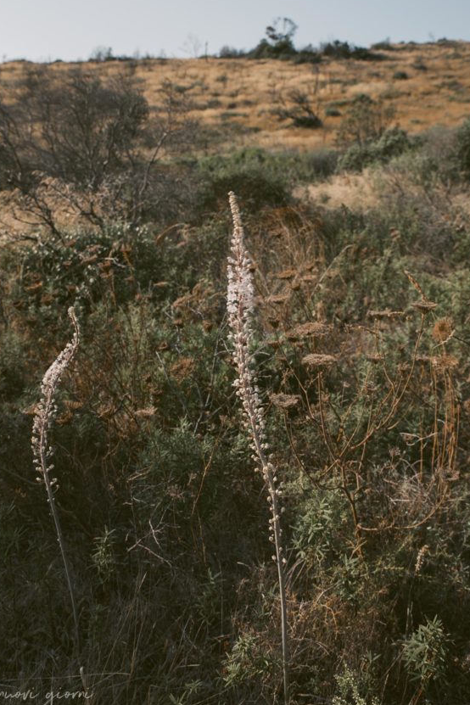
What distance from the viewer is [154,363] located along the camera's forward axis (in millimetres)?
4262

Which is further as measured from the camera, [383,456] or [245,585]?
[383,456]

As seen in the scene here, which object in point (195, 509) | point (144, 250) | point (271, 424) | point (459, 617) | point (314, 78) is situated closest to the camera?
point (459, 617)

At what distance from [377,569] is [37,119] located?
36.9 feet

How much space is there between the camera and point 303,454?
136 inches

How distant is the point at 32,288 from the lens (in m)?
4.34

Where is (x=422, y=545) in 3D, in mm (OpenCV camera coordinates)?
(994, 1028, 2869)

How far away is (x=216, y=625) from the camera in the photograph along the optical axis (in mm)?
2600

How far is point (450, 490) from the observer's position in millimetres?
2975

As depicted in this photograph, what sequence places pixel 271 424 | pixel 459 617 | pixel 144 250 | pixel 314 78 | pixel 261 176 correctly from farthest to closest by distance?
pixel 314 78, pixel 261 176, pixel 144 250, pixel 271 424, pixel 459 617

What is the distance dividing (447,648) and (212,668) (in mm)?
1024

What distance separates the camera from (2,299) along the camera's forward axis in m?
5.53

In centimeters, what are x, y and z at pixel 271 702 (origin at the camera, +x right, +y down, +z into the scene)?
(15, 144, 223)

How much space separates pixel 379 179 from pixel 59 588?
366 inches

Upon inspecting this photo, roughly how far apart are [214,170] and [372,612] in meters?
11.0

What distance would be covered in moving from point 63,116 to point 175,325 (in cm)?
886

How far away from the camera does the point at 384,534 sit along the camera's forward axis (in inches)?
112

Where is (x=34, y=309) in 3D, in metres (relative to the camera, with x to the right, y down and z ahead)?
(-1.89, -0.41, 5.10)

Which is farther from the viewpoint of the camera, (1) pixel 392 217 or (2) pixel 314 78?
(2) pixel 314 78

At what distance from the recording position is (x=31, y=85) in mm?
13361

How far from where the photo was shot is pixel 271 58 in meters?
48.3

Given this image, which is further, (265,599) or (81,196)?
(81,196)

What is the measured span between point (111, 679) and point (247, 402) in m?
1.40
